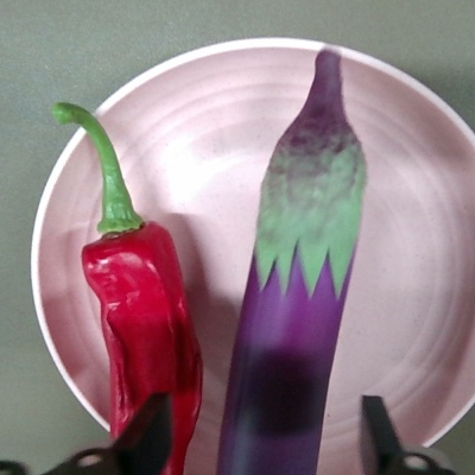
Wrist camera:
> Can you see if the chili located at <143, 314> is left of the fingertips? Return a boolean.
true
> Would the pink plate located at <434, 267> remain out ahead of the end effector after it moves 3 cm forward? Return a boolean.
true
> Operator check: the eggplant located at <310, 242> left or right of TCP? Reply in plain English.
The eggplant located at <310, 242> is positioned to the gripper's right.
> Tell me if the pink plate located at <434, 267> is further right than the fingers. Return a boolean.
true
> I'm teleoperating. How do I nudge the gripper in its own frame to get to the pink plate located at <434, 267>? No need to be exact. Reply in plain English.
The TCP reaches the pink plate located at <434, 267> after a tool-frame translation of 0.07 m to the right, 0.05 m up and 0.04 m forward.
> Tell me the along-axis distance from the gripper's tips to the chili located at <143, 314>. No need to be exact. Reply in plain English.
Looking down the gripper's axis, the fingertips are behind the chili located at <143, 314> by 0.01 m.
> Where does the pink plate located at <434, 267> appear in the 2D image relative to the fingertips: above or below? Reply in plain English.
The pink plate located at <434, 267> appears above the fingertips in the 2D image.
